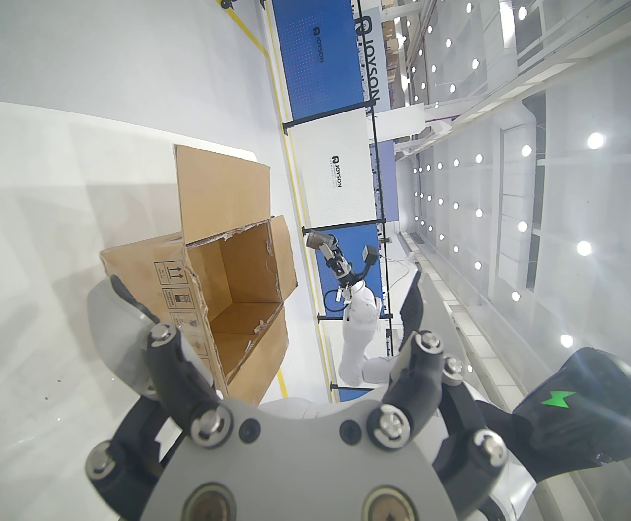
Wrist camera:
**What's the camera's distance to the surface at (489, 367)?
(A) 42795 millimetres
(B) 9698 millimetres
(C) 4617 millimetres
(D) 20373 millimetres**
(C) 4617 millimetres

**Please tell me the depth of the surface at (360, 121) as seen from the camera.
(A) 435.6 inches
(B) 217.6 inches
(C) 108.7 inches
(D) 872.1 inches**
(C) 108.7 inches

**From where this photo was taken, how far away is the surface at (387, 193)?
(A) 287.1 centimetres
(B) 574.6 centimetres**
(B) 574.6 centimetres

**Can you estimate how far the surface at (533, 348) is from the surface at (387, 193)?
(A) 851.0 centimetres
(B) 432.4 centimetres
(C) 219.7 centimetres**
(B) 432.4 centimetres

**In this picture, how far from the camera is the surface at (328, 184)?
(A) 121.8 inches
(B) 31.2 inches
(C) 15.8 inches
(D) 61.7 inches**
(A) 121.8 inches

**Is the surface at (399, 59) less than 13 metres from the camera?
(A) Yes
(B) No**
(A) Yes

